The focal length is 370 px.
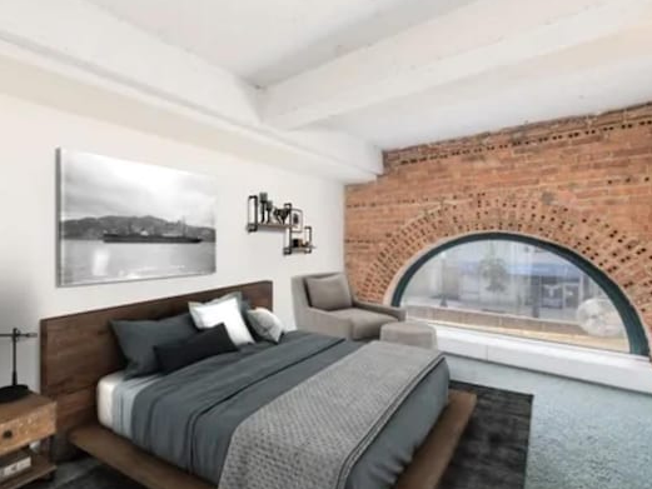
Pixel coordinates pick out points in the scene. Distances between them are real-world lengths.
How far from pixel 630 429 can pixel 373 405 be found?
2.21 m

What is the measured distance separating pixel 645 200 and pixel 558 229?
26.7 inches

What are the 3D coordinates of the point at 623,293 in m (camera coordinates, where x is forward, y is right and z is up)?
(3.70, 2.79, -0.47)

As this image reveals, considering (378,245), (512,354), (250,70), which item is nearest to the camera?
(250,70)

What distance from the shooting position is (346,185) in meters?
5.37

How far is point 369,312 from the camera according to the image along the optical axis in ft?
14.5

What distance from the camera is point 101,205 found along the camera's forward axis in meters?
2.48

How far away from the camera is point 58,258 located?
7.42ft

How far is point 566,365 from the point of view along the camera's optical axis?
3.82 metres

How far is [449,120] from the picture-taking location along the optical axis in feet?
12.5

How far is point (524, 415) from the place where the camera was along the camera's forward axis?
294 centimetres

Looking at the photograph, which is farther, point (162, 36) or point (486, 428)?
point (486, 428)

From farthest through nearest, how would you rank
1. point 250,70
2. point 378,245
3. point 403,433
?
point 378,245 → point 250,70 → point 403,433

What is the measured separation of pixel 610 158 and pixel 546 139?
57 cm

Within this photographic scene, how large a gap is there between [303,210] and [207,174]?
4.98ft

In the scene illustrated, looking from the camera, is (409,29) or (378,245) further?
(378,245)

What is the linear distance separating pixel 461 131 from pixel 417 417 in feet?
10.6

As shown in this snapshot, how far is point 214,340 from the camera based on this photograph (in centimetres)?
260

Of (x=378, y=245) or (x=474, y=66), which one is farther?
(x=378, y=245)

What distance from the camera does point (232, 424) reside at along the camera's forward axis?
5.59 feet

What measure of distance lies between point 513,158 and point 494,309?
5.93 feet

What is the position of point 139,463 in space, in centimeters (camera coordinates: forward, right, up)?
(187, -100, -117)

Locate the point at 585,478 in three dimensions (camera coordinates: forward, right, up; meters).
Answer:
(2.19, 1.46, -1.34)
